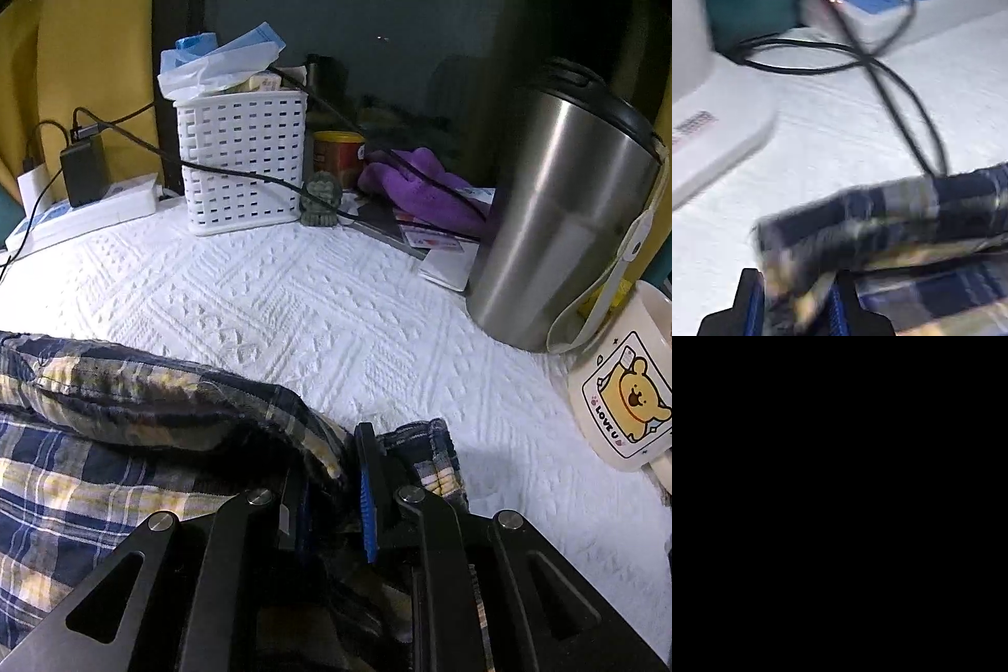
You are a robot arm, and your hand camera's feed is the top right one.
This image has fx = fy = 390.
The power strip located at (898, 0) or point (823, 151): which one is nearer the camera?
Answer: Closer: point (823, 151)
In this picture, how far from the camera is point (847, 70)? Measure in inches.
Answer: Looks like 8.9 in.
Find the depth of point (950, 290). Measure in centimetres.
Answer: Close to 13.3 cm.
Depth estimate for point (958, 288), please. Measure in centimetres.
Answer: About 13.4 cm.
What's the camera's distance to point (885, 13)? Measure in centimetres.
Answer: 22.7 cm from the camera.
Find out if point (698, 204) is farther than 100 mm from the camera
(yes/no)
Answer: Yes.
